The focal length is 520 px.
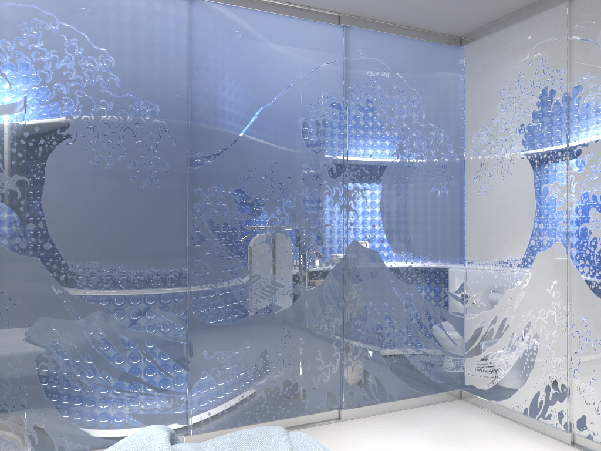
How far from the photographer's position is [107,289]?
2.92m

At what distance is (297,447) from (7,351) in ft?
5.49

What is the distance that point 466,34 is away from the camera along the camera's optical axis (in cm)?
389

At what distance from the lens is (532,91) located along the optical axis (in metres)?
3.37

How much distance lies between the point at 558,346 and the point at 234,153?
2.32 meters

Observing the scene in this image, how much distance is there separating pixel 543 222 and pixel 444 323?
107cm

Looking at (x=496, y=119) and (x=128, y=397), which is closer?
(x=128, y=397)

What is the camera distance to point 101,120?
291cm

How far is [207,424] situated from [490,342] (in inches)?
79.8

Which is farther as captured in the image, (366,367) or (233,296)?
(366,367)

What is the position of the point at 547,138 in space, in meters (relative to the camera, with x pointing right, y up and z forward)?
(1.55, 0.54, 3.27)

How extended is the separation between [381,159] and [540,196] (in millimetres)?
1059

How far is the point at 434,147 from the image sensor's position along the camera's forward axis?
385cm

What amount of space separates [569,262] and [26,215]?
10.2ft

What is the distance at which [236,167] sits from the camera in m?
3.22

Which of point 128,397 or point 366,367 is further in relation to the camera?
point 366,367

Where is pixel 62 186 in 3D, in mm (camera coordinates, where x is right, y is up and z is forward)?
(-1292, 212, 2825)

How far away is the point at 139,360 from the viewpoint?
9.84 ft

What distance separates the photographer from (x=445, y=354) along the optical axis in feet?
12.8

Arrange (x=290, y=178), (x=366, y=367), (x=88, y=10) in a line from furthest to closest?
(x=366, y=367)
(x=290, y=178)
(x=88, y=10)

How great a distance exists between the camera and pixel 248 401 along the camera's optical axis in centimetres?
326

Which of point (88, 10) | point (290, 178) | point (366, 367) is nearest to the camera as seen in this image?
point (88, 10)

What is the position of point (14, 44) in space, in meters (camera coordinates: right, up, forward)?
(-1.50, 0.95, 2.73)
